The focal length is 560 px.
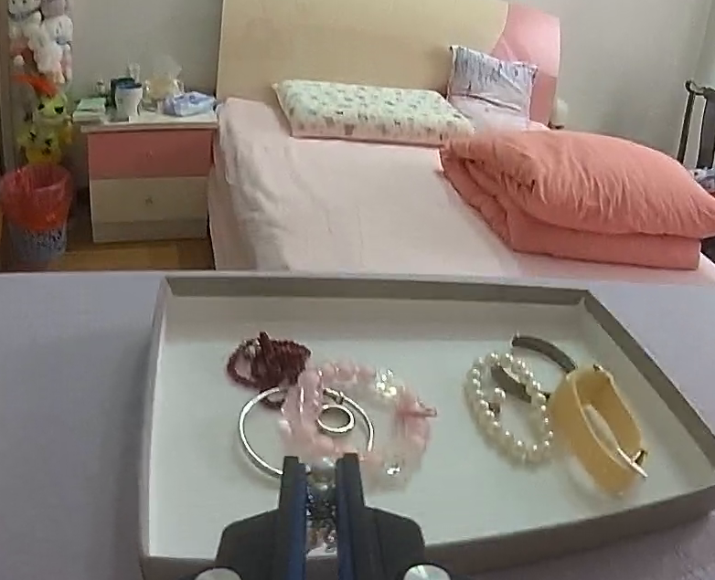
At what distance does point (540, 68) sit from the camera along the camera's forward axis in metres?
2.34

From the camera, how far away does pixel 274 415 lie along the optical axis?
30.5 cm

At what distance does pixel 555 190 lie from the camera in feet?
4.06

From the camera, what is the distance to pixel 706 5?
2471 millimetres

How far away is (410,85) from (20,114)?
1547 millimetres

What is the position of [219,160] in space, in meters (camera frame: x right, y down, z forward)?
(-0.433, -0.419, 1.726)

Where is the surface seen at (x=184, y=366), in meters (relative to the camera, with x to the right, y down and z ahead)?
(-0.104, 0.046, 0.325)

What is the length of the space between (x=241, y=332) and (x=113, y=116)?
1696 mm

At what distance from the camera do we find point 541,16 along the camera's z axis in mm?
2248

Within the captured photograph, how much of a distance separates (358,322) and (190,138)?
1.63 m

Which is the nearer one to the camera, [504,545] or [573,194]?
[504,545]

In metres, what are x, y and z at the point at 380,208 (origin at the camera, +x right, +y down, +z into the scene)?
(0.059, -0.203, 1.396)

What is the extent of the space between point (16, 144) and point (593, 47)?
8.608 feet

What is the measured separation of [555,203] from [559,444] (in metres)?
1.02

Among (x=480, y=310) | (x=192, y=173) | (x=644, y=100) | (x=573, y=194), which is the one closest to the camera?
(x=480, y=310)

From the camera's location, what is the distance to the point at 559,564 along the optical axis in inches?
9.63

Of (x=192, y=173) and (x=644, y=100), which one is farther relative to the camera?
(x=644, y=100)

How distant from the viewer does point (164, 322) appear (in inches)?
13.10

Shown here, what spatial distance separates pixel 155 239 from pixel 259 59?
2.595 ft

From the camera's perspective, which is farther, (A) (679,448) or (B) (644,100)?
(B) (644,100)

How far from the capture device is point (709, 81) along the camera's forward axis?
8.604 ft

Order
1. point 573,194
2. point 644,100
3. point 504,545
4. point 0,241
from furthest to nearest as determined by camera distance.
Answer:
1. point 644,100
2. point 0,241
3. point 573,194
4. point 504,545

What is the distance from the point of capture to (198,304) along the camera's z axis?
359 mm
